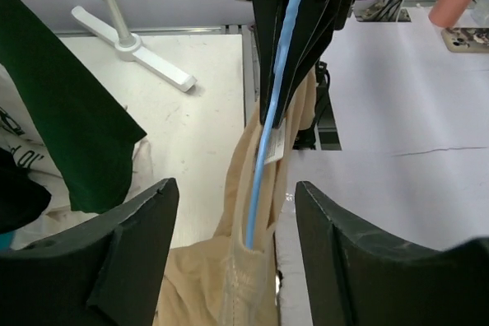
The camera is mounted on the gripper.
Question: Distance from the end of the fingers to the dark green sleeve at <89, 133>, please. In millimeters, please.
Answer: 252 mm

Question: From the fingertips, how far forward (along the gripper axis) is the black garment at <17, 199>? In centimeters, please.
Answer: 9.2 cm

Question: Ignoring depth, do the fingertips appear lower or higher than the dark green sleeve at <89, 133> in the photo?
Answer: lower

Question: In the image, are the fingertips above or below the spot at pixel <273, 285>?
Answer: above

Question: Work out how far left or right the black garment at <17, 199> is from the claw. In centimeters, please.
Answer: 23.8 cm to the left

